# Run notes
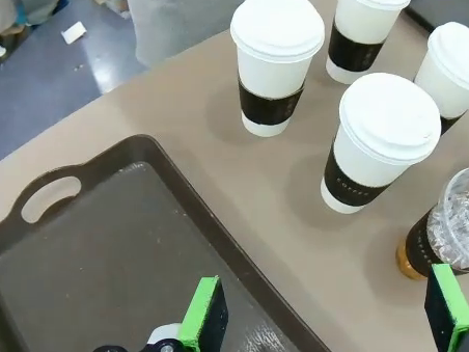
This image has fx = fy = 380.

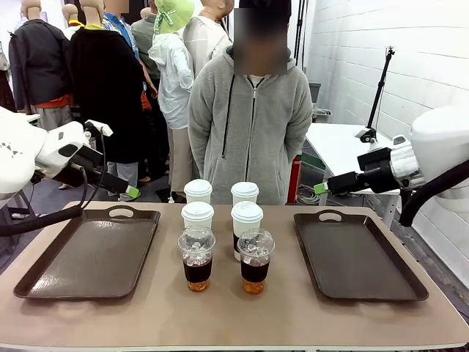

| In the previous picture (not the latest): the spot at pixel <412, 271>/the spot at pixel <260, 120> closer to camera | the spot at pixel <412, 271> |
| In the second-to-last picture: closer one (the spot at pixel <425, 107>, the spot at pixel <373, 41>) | the spot at pixel <425, 107> |
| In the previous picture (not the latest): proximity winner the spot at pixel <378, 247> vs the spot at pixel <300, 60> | the spot at pixel <300, 60> |
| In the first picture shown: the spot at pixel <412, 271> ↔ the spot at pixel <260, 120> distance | 24.3 cm |
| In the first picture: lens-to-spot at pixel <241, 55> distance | 35.6 cm |
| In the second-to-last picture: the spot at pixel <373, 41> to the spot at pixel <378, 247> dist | 25.2 cm |
